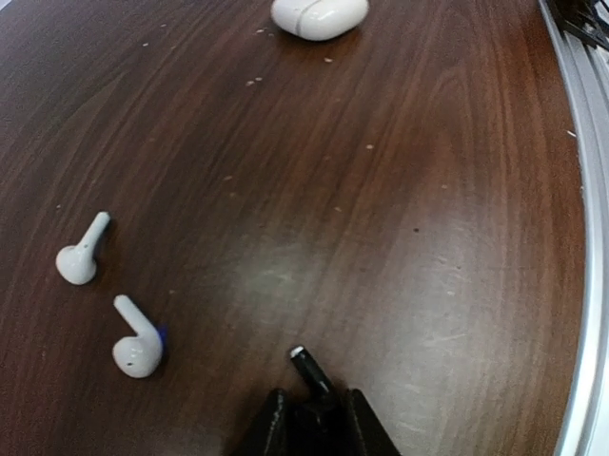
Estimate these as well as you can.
For this image, is the smooth oval case located at (319, 15) less than 0.1 m away from the camera? Reply YES or NO.
=> NO
From this vantage point, how far off is the spot at pixel (161, 72)?
=> Roughly 0.150 m from the viewpoint.
Can you tell how far the spot at pixel (94, 314) is from the camera?
=> The depth is 0.104 m.
Please tell me the depth of the stubby black earbud located at (309, 366) as seen from the camera.
=> The stubby black earbud located at (309, 366) sits about 0.100 m away.
From where this photo was taken, how far away is the table located at (400, 190)?
=> Around 0.125 m.
need distance the spot at pixel (94, 314) to the smooth oval case located at (319, 15)
=> Roughly 0.176 m.
What distance separates the spot at pixel (568, 355) from the camera?
=> Close to 0.101 m.
please estimate depth for the spot at pixel (355, 162)
=> That's 0.129 m.
